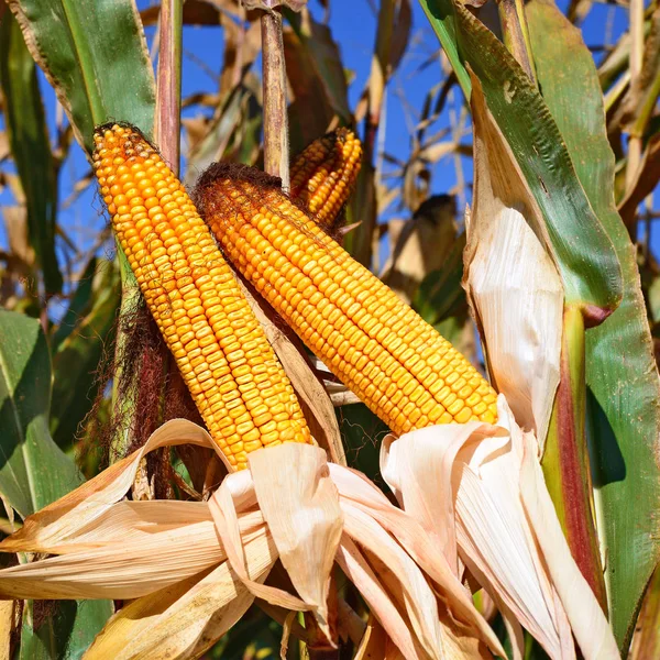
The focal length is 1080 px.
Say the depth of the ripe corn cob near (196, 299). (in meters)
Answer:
0.584 meters.
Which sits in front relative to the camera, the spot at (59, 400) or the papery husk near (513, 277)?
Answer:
The papery husk near (513, 277).
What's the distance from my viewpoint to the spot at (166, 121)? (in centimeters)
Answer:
64.7 centimeters.
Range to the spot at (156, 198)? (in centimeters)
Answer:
59.1 centimeters.
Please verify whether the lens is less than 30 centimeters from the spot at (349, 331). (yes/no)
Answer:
No.
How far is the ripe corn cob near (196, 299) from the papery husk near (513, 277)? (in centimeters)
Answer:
17.0 centimeters.
